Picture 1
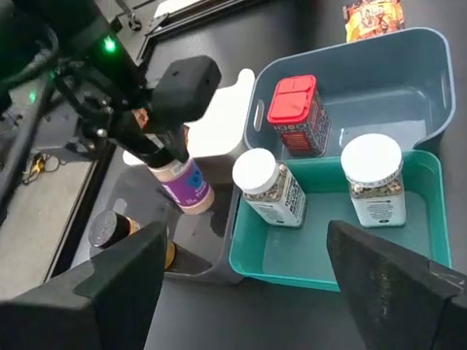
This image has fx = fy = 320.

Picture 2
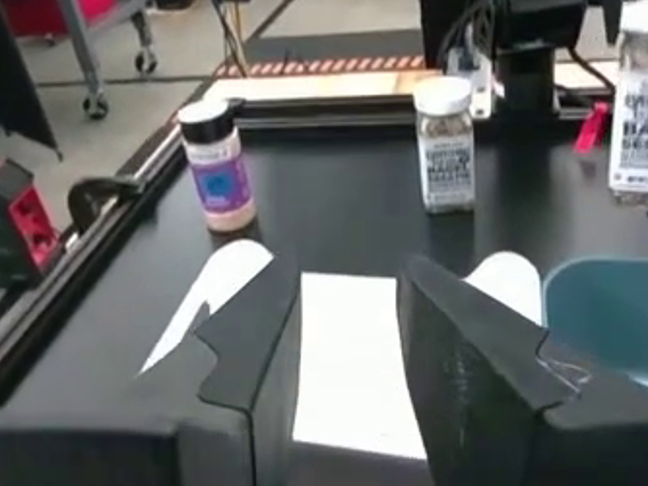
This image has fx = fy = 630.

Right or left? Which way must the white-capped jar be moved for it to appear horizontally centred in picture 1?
Left
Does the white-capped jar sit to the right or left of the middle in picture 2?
Right
